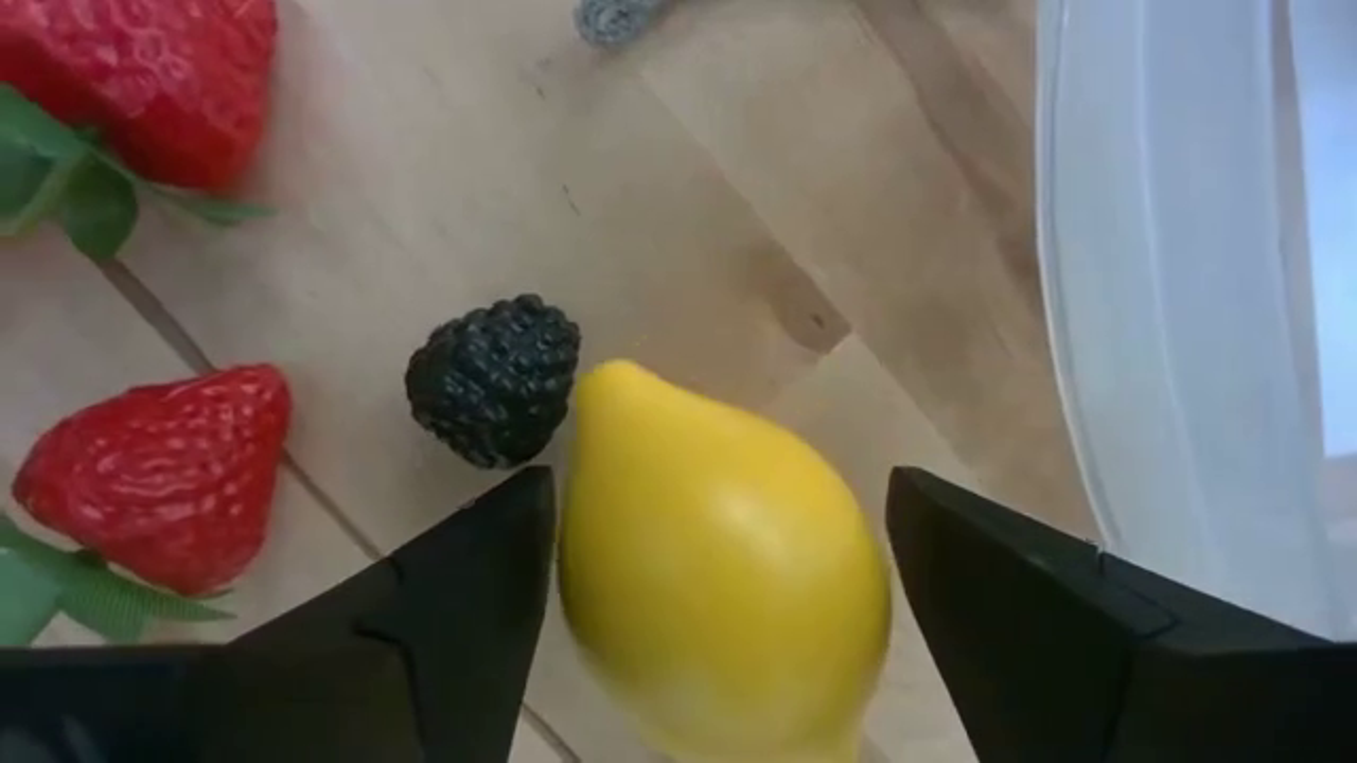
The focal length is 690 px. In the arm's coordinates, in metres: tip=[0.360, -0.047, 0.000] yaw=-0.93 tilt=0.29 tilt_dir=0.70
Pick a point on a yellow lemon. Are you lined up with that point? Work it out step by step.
Yellow lemon: pixel (728, 586)
Where the gripper would land: (741, 498)
Gap right in the picture ≈ -0.004 m
Gap up in the picture ≈ -0.005 m
Picture right, in the arm's axes = (cos(yaw), sin(yaw)) = (cos(-0.93), sin(-0.93)) = (0.598, -0.802)
Picture up, in the arm's axes = (-sin(yaw), cos(yaw)) = (0.802, 0.598)
Move = gap right × picture right + gap up × picture up = -0.004 × (0.598, -0.802) + (-0.005) × (0.802, 0.598) = (-0.006, 0.000) m
New position = tip + move = (0.360, -0.047) + (-0.006, 0.000) = (0.354, -0.047) m
Length of the move = √((-0.006)² + 0.000²) = 0.006 m
Lined up (within 0.02 m)? 0.006 < 0.02, so yes
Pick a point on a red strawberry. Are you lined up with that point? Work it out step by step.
Red strawberry: pixel (149, 475)
Where the gripper would land: (741, 498)
Gap right in the picture ≈ -0.079 m
Gap up in the picture ≈ 0.008 m
Picture right, in the arm's axes = (cos(yaw), sin(yaw)) = (cos(-0.93), sin(-0.93)) = (0.598, -0.802)
Picture up, in the arm's axes = (-sin(yaw), cos(yaw)) = (0.802, 0.598)
Move = gap right × picture right + gap up × picture up = -0.079 × (0.598, -0.802) + 0.008 × (0.802, 0.598) = (-0.041, 0.068) m
New position = tip + move = (0.360, -0.047) + (-0.041, 0.068) = (0.319, 0.021) m
Length of the move = √((-0.041)² + 0.068²) = 0.079 m
Lined up (within 0.02 m)? 0.079 ≥ 0.02, so no
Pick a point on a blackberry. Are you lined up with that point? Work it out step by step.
Blackberry: pixel (497, 359)
Where the gripper would land: (741, 498)
Gap right in the picture ≈ -0.036 m
Gap up in the picture ≈ 0.022 m
Picture right, in the arm's axes = (cos(yaw), sin(yaw)) = (cos(-0.93), sin(-0.93)) = (0.598, -0.802)
Picture up, in the arm's axes = (-sin(yaw), cos(yaw)) = (0.802, 0.598)
Move = gap right × picture right + gap up × picture up = -0.036 × (0.598, -0.802) + 0.022 × (0.802, 0.598) = (-0.004, 0.042) m
New position = tip + move = (0.360, -0.047) + (-0.004, 0.042) = (0.356, -0.005) m
Length of the move = √((-0.004)² + 0.042²) = 0.042 m
Lined up (within 0.02 m)? 0.042 ≥ 0.02, so no
